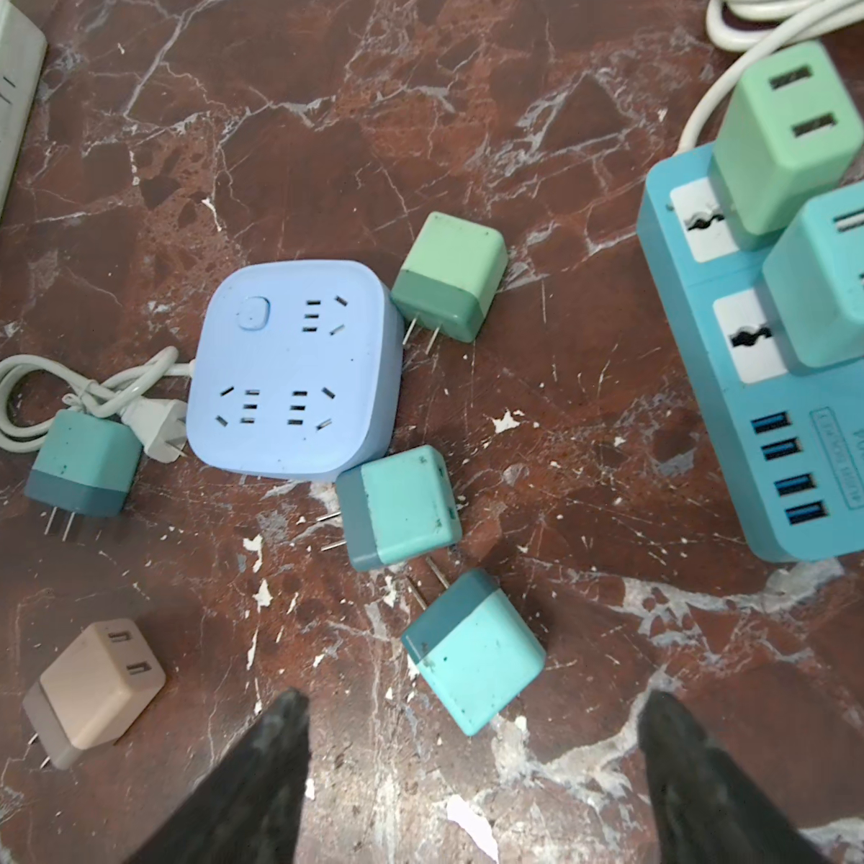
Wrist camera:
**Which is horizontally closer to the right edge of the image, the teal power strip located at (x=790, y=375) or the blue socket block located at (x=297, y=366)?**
the teal power strip

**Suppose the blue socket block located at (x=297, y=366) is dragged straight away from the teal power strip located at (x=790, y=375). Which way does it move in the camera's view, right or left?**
left

